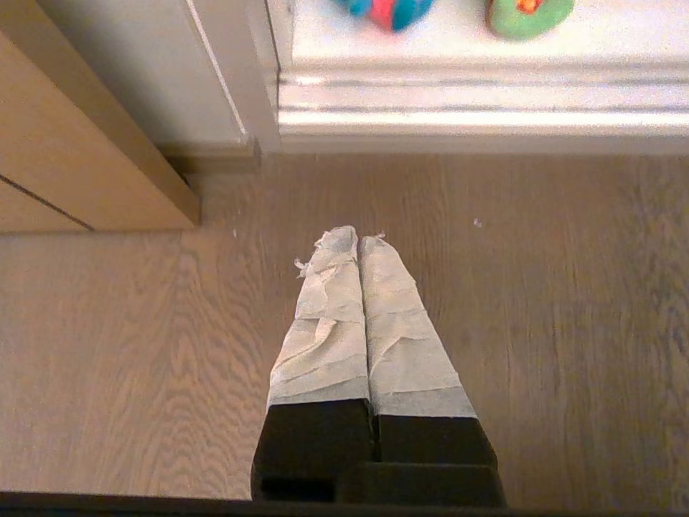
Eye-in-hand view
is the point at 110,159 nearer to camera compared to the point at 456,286 yep
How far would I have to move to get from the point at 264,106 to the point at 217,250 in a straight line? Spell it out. twenty-one centimetres
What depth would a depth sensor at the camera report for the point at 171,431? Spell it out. sixty centimetres
